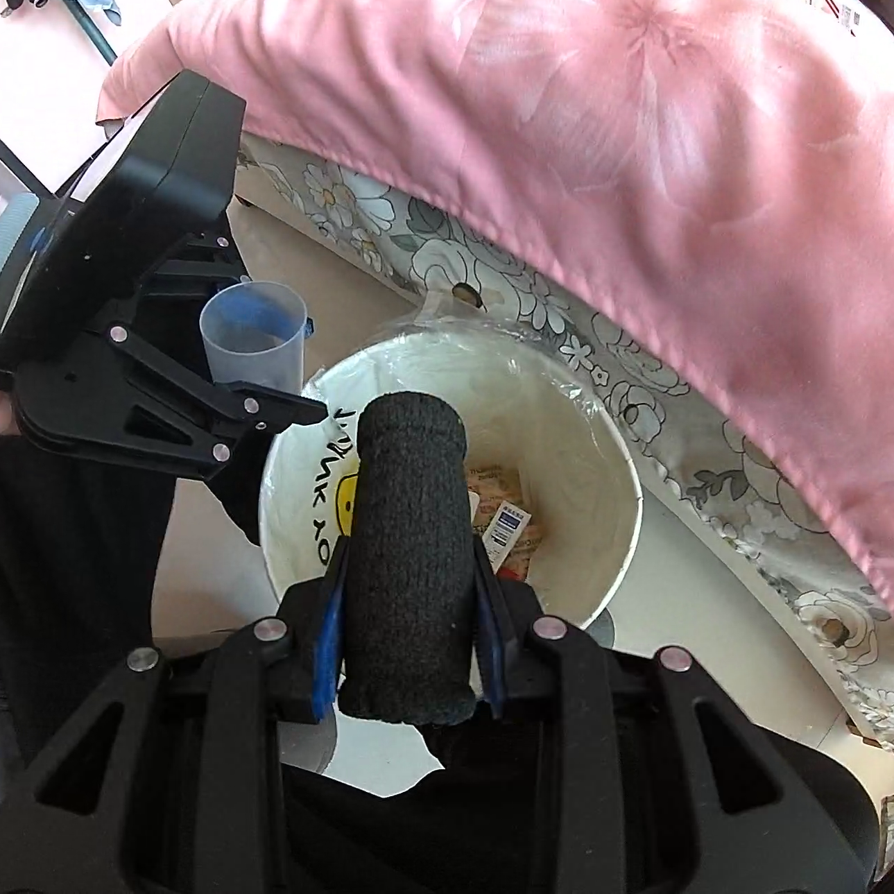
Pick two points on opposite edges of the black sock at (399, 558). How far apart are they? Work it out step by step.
Real size ≈ 2.9 cm
Edge pixels: (347, 557), (475, 561)
Size in pixels = √((475 - 347)² + (561 - 557)²) = 128 px
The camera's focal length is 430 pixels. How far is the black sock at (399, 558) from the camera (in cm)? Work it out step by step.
Depth = focal length · real size / size in pixels = 430 · 2.9 / 128 = 9.7 cm
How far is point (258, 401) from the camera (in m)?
0.17
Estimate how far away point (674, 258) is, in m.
0.12
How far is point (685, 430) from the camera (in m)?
0.21
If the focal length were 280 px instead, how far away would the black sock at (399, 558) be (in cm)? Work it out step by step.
Depth = focal length · real size / size in pixels = 280 · 2.9 / 128 = 6.3 cm
